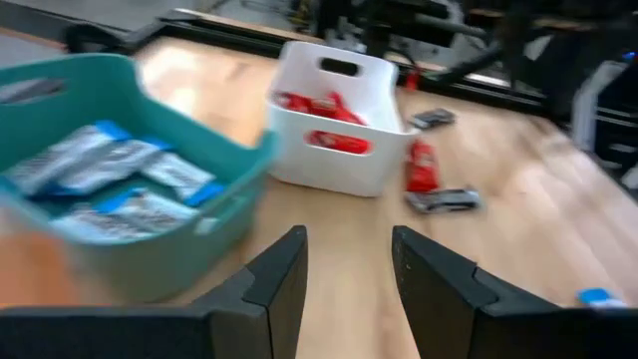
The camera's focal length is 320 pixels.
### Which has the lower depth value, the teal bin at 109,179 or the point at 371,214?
teal bin at 109,179

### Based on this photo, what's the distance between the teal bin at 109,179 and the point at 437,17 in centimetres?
86

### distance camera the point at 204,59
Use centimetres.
50

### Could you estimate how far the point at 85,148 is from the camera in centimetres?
25

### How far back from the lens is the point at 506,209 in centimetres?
36

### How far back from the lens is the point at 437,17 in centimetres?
84

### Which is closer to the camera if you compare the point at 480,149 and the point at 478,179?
point at 478,179

